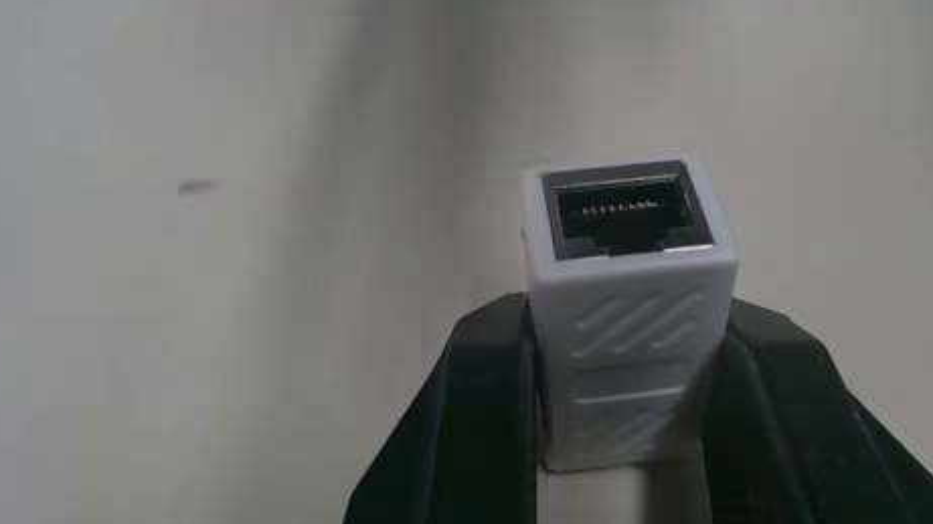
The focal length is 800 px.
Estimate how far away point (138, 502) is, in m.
0.094
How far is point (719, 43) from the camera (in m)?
0.160
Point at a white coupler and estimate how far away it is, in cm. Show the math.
Location: (628, 290)
Edges: (534, 323), (729, 304)
Apparent span = √((729 - 534)² + (323 - 304)²) = 196 px
Real span ≈ 2.0 cm
Distance = focal length × real span / apparent span = 800 × 2.0 / 196 = 8.2 cm
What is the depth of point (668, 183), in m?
0.083
